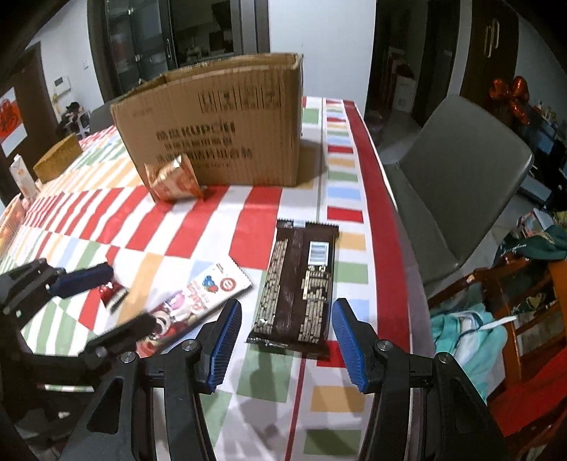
Tell me the distance from the viewpoint to the grey chair at <457, 184>. Report lengths in centimetres. 44.0
farther from camera: point <398, 288> or the checked tablecloth at <248, 220>? checked tablecloth at <248, 220>
Depth reading at point <221, 340>, in centimetres? 8.4
I need to know: is point <276, 284> over 7 centimetres from the camera? Yes or no? yes
How far off is point <260, 84> from whoever took this picture, in centimetres? 15.6
How far back from the lens is point <415, 338>, in centimetres? 15.1
Find the distance between point <190, 369> and the camera. Report lengths in centimetres. 6.4
What's the depth to point <251, 366>, in centimetres? 14.7
